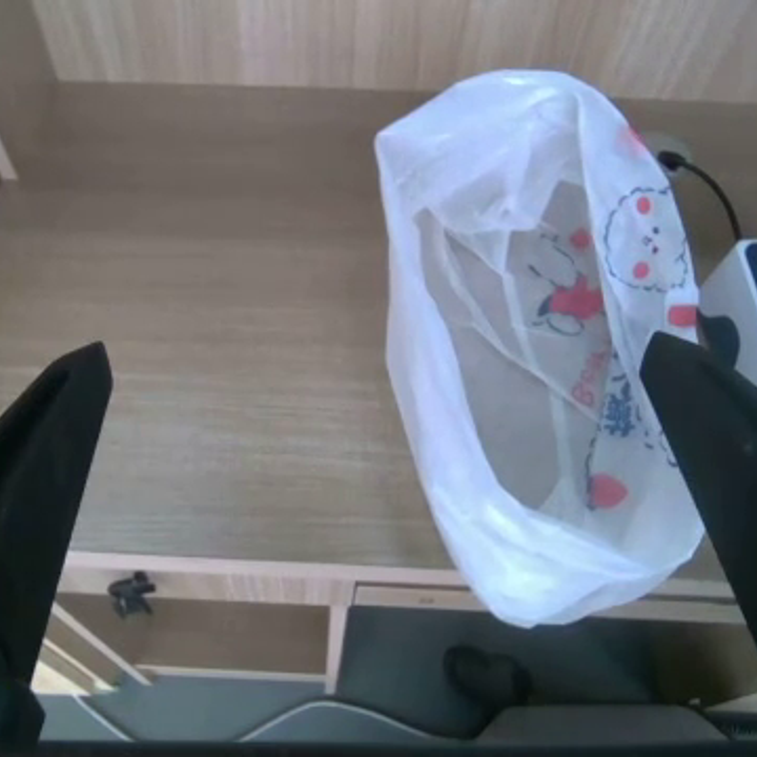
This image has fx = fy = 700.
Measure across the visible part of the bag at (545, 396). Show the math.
True size ≈ 33.6 cm
Opposite edges: (529, 72), (557, 621)
Size in the image = sqrt((557 - 529)^2 + (621 - 72)^2) = 550 px
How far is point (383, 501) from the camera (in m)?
0.421
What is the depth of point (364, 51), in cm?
60.6
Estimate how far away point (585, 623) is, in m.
1.056
